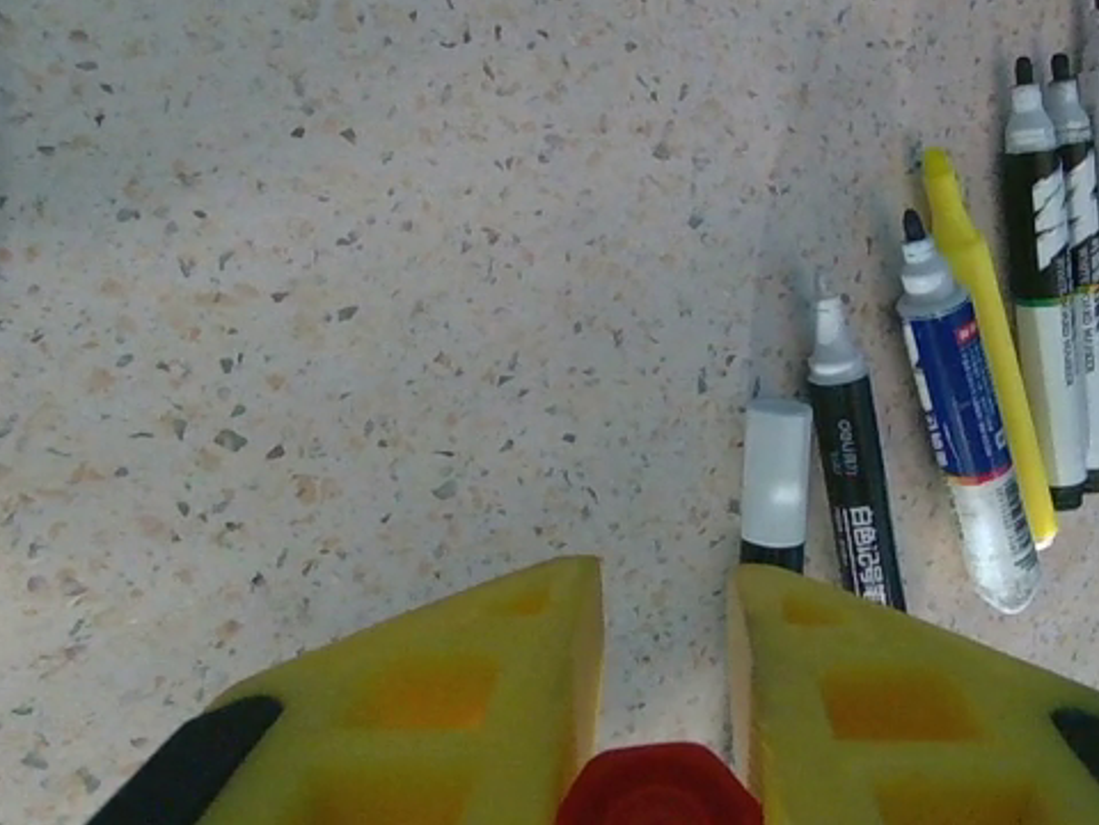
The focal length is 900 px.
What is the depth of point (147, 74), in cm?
13.8
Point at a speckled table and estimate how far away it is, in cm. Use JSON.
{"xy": [376, 147], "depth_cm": 15.9}
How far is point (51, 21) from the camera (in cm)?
13.1
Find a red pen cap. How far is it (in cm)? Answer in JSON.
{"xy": [651, 796], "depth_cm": 7.3}
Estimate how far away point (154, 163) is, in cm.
14.0
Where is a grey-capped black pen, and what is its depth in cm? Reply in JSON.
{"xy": [777, 473], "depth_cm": 19.9}
